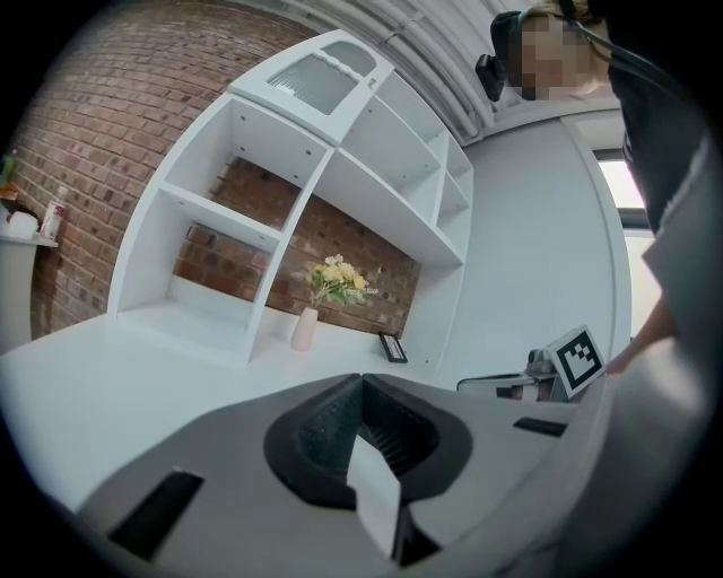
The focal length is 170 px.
[request] Quick one: depth of the surface at [368, 313]? [meters] Format: JSON
[reply] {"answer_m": 0.821}
[request] i need the depth for the surface at [285, 373]
[meters] Format: JSON
[reply] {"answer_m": 0.302}
[request] Of the two, the surface at [236, 359] and the surface at [273, 138], which is closest to the camera? Format: JSON
[reply] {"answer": "surface at [236, 359]"}
[request] How far does the camera sit from the surface at [458, 314]? [meters] Format: JSON
[reply] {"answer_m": 0.977}
[request] how far away is the surface at [219, 208] from the surface at [330, 161]
[meters] Format: JSON
[reply] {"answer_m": 0.294}
[request] Need depth of the surface at [330, 161] from the camera. [meters] Format: JSON
[reply] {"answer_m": 0.380}
